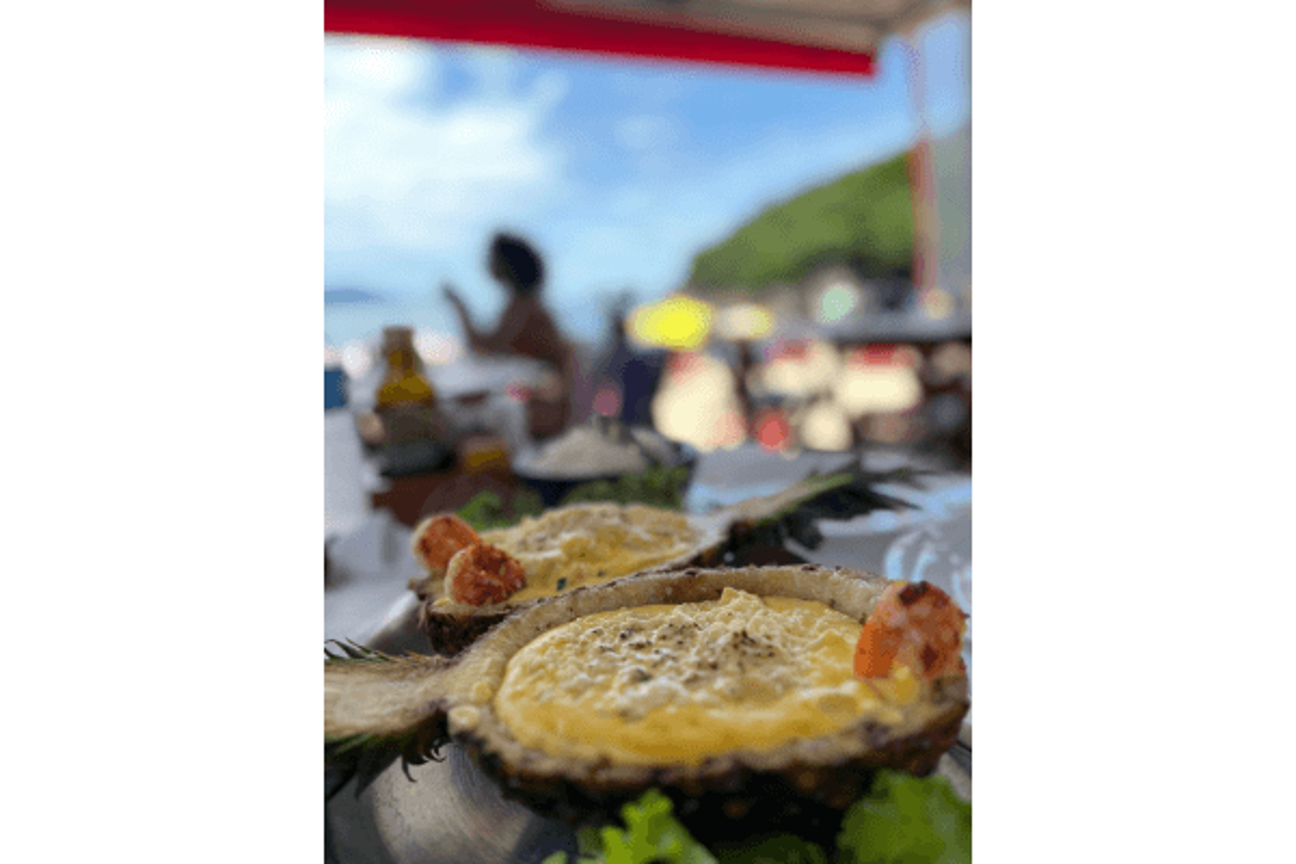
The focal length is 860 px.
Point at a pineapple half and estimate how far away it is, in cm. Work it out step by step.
Position in the image: (657, 696)
Edges: (325, 709), (964, 687)
Apparent size = √((964 − 325)² + (709 − 687)²) = 639 px
Actual size ≈ 24.7 cm
Depth = focal length × actual size / apparent size = 860 × 24.7 / 639 = 33.2 cm
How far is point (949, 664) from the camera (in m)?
0.322
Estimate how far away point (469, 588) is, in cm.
44.4
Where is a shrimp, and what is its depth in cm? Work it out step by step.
Position in the image: (912, 633)
Edges: (856, 651), (966, 616)
Apparent size = √((966 − 856)² + (651 − 616)²) = 115 px
Actual size ≈ 4.4 cm
Depth = focal length × actual size / apparent size = 860 × 4.4 / 115 = 32.9 cm
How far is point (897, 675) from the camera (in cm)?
32.8
